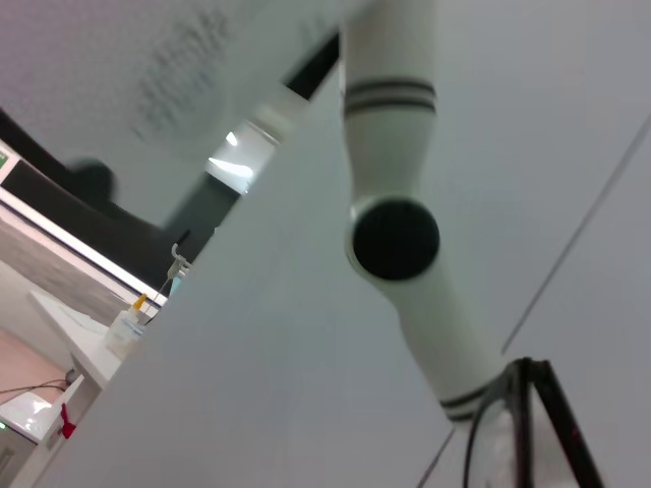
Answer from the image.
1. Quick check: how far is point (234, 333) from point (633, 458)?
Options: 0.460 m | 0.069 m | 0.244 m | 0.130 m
0.460 m
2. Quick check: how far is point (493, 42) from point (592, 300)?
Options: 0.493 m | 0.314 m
0.314 m
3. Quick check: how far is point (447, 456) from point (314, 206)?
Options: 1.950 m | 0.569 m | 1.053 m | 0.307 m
0.307 m
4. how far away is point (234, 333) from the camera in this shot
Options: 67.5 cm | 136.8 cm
67.5 cm
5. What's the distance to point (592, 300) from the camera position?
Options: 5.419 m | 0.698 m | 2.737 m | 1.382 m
0.698 m
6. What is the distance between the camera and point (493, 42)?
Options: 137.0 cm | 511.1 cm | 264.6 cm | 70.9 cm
70.9 cm
